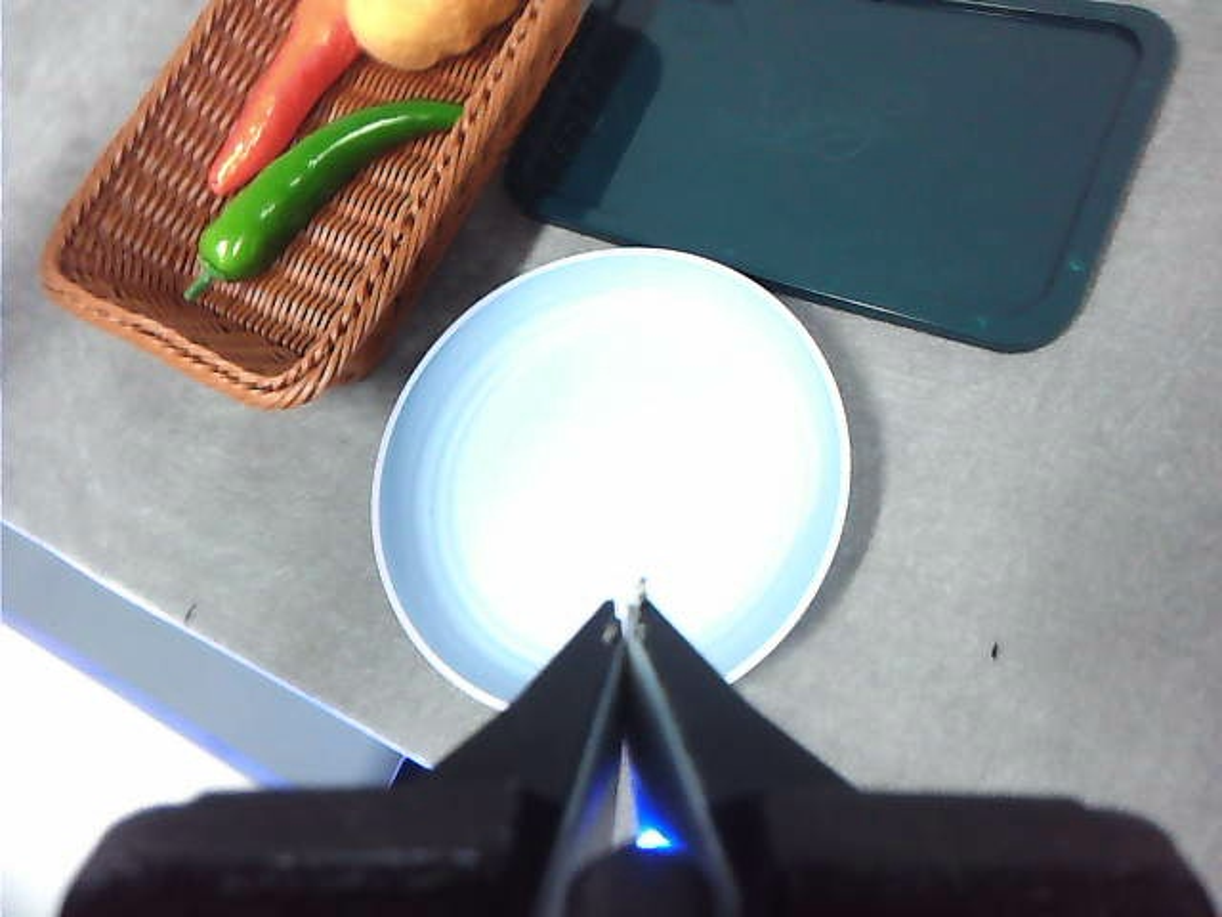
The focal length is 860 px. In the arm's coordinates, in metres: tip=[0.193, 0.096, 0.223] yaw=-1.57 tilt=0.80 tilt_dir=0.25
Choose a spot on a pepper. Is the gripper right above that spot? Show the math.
Pepper: pixel (308, 176)
Going straight down, the gripper lands at: (767, 761)
Gap right in the image: about -0.206 m
Gap up in the image: about 0.269 m
Image right, in the arm's axes = (cos(yaw), sin(yaw)) = (cos(-1.57), sin(-1.57)) = (0.001, -1.000)
Image up, in the arm's axes = (-sin(yaw), cos(yaw)) = (1.000, 0.001)
Move = gap right * image right + gap up * image up = -0.206 * (0.001, -1.000) + 0.269 * (1.000, 0.001) = (0.269, 0.206) m
Target = tip + move = (0.193, 0.096) + (0.269, 0.206) = (0.462, 0.302) m
Distance to move = sqrt(0.269^2 + 0.206^2) = 0.339 m
Lined up (within 0.02 m)? 0.339 >= 0.02, so no
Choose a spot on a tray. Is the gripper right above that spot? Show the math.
Tray: pixel (860, 155)
Going straight down, the gripper lands at: (767, 761)
Gap right in the image: about 0.054 m
Gap up in the image: about 0.246 m
Image right, in the arm's axes = (cos(yaw), sin(yaw)) = (cos(-1.57), sin(-1.57)) = (0.001, -1.000)
Image up, in the arm's axes = (-sin(yaw), cos(yaw)) = (1.000, 0.001)
Move = gap right * image right + gap up * image up = 0.054 * (0.001, -1.000) + 0.246 * (1.000, 0.001) = (0.246, -0.054) m
Target = tip + move = (0.193, 0.096) + (0.246, -0.054) = (0.439, 0.042) m
Distance to move = sqrt(0.246^2 + (-0.054)^2) = 0.252 m
Lined up (within 0.02 m)? 0.252 >= 0.02, so no
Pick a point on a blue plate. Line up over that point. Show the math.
Blue plate: pixel (611, 469)
Going straight down, the gripper lands at: (767, 761)
Gap right in the image: about -0.059 m
Gap up in the image: about 0.117 m
Image right, in the arm's axes = (cos(yaw), sin(yaw)) = (cos(-1.57), sin(-1.57)) = (0.001, -1.000)
Image up, in the arm's axes = (-sin(yaw), cos(yaw)) = (1.000, 0.001)
Move = gap right * image right + gap up * image up = -0.059 * (0.001, -1.000) + 0.117 * (1.000, 0.001) = (0.117, 0.059) m
Target = tip + move = (0.193, 0.096) + (0.117, 0.059) = (0.310, 0.155) m
Distance to move = sqrt(0.117^2 + 0.059^2) = 0.131 m
Lined up before moving (within 0.02 m)? 0.131 >= 0.02, so no
